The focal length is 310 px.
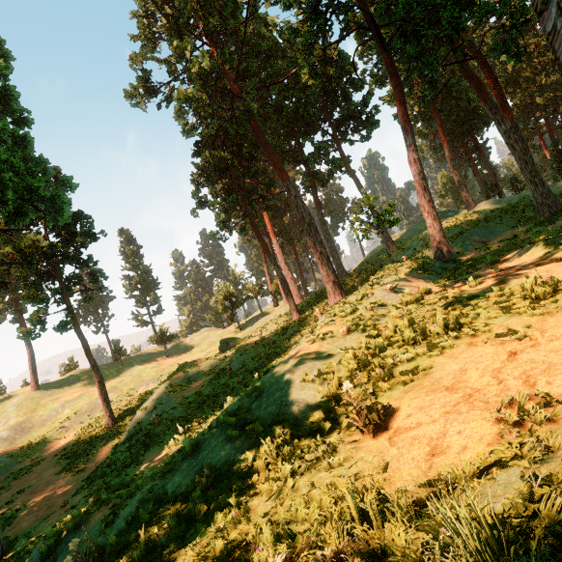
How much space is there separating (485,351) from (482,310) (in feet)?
6.88

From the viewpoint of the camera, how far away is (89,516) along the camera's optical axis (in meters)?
8.94

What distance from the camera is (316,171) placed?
36848 millimetres

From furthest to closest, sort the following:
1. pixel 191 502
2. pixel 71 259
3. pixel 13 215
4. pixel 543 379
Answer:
pixel 71 259
pixel 13 215
pixel 191 502
pixel 543 379

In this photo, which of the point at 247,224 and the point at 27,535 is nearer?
the point at 27,535

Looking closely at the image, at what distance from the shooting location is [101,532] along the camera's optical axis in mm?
7116

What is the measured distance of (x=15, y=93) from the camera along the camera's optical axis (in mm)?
14429

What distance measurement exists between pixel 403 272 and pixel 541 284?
954cm

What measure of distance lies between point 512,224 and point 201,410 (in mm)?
27426

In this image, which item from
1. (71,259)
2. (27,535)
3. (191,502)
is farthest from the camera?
(71,259)

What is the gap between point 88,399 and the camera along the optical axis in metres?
34.2

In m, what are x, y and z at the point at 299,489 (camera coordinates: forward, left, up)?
(4.12, -0.24, -2.70)

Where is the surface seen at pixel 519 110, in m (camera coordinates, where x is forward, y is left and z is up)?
(60.45, -46.70, 33.42)

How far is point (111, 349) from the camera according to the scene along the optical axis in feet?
209

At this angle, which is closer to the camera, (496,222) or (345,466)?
(345,466)

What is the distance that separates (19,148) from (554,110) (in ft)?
226

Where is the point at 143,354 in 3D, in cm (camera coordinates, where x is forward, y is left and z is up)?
(5495, 2455, -1308)

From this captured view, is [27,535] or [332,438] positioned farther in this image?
[27,535]

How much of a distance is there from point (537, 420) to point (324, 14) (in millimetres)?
26039

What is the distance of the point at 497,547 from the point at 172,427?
18.4 metres

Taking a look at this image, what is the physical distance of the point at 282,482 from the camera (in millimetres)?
4536

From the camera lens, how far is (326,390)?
6570 mm

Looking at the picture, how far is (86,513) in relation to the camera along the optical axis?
30.5 feet
